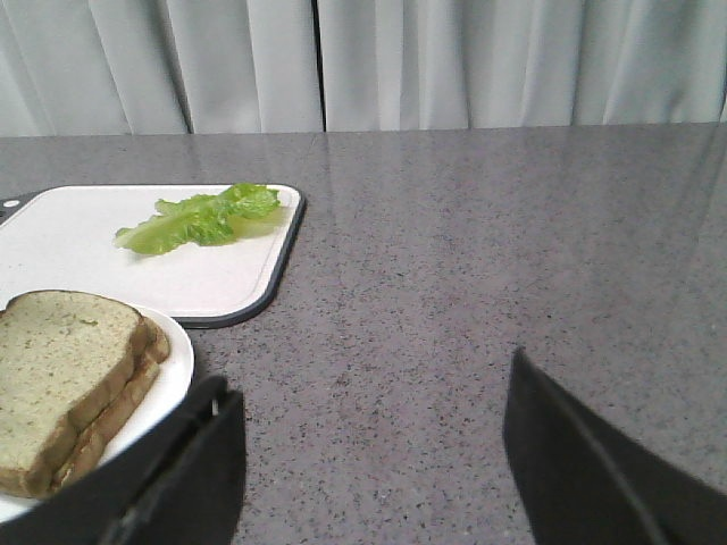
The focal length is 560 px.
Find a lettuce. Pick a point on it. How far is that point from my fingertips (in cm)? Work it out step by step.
Where the fingertips would meet: pixel (374, 412), depth ≈ 11.7 cm
Lettuce: pixel (206, 220), depth ≈ 54.1 cm
Ahead = object depth − fingertip depth = 54.1 − 11.7 = 42.4 cm
Right of the fingertips ≈ -15.2 cm
Down from the fingertips ≈ -6.9 cm
Total distance = √(ahead² + right² + down²) = √(42.4² + (-15.2)² + (-6.9)²) = 45.6 cm
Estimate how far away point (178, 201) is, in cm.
61.6
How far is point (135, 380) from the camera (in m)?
0.361
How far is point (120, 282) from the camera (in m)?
0.487
